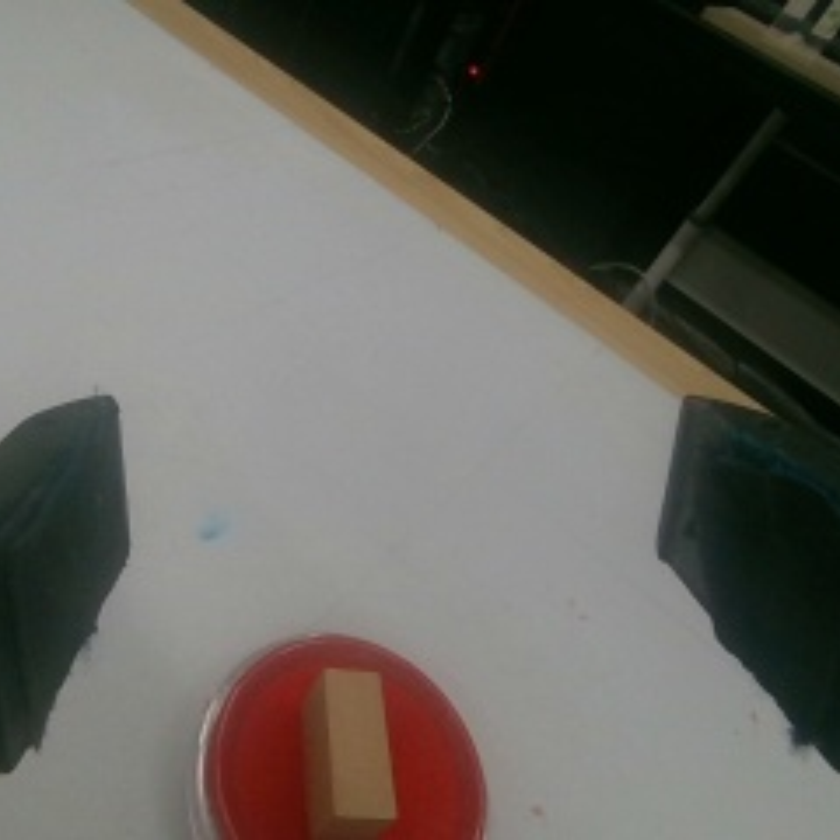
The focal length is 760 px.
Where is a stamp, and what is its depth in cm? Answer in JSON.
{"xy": [348, 743], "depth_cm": 17.6}
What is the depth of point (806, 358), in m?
1.48
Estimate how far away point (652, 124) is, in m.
1.50
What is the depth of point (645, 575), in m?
0.31
